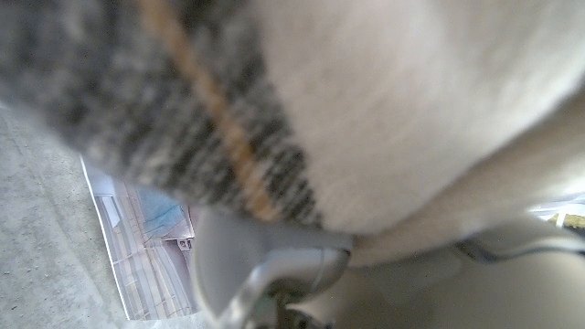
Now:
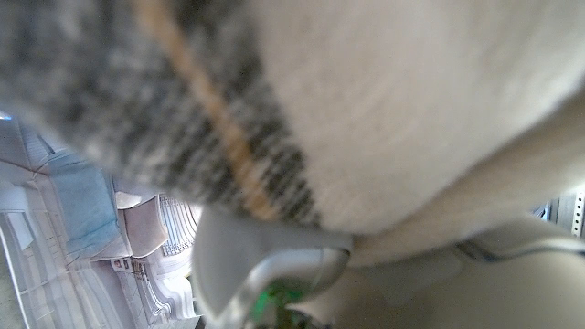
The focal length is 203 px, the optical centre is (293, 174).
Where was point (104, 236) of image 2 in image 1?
[171, 218]
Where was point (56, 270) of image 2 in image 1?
[136, 246]
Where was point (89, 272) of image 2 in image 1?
[160, 250]
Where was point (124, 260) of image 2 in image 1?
[188, 240]
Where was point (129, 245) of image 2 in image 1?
[191, 227]
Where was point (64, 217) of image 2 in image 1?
[140, 201]
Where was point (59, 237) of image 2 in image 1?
[138, 218]
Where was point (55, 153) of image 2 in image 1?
hidden
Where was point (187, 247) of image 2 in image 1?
hidden
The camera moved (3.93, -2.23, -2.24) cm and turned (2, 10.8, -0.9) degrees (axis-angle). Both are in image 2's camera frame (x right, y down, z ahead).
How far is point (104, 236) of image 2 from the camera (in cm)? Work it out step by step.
In image 1: (171, 218)
Lens distortion: small
Without the rotation = (171, 218) rotated by (-2, -10.8, 0.9) degrees = (109, 230)
Disparity in y = 230 − 236 = -6 px, too small to triangulate
Estimated depth ≈ 70.3 cm
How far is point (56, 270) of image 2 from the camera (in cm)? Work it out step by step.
In image 1: (136, 246)
Lens distortion: small, but non-square pixels can throw off triangulation
Estimated depth ≈ 70.9 cm
